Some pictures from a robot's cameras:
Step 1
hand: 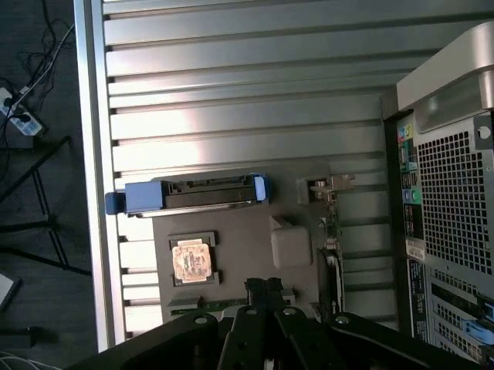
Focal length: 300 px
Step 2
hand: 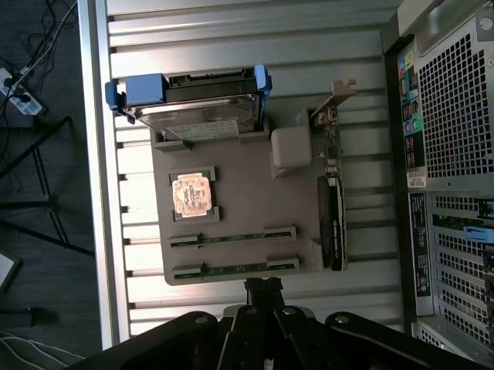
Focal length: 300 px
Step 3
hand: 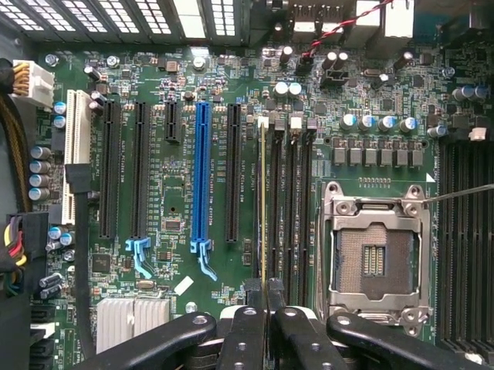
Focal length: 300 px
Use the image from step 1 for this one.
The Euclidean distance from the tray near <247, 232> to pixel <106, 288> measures 19.1 cm.
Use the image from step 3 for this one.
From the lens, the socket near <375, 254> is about 20.1 cm away.
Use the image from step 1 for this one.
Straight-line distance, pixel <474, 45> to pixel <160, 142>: 31.4 cm.
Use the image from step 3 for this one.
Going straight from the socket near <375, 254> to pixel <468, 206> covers 7.2 cm.
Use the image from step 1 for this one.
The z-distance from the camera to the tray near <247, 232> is 36.2 cm.
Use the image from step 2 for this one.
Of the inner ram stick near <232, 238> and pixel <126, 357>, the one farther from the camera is the inner ram stick near <232, 238>.
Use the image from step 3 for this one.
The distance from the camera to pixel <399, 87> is 20.6 cm.
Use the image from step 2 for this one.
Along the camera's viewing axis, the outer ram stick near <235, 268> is 35.9 cm out.
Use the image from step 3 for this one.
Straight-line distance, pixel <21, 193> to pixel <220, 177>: 13.1 cm.
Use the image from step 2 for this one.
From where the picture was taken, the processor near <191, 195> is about 34.9 cm away.
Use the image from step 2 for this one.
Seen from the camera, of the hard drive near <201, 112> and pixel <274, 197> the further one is pixel <274, 197>.
